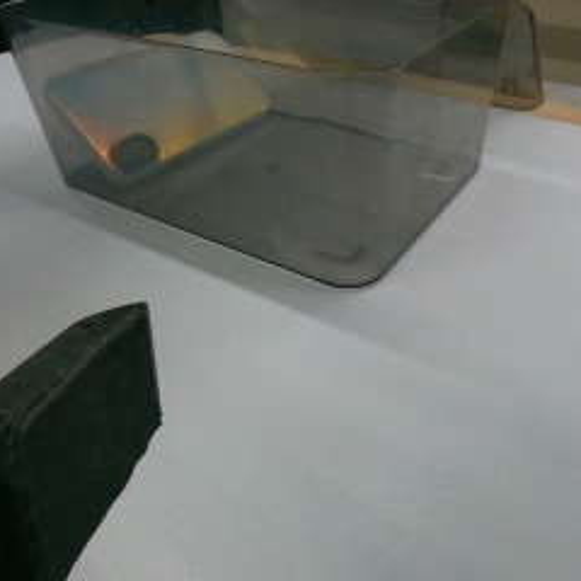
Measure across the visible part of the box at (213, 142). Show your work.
True span ≈ 24.7 cm
Edges: (49, 142), (480, 142)
Span in pixels = 480 - 49 = 431 px
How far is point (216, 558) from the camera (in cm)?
15.1
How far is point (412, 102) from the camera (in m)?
0.209
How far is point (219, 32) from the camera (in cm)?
39.3
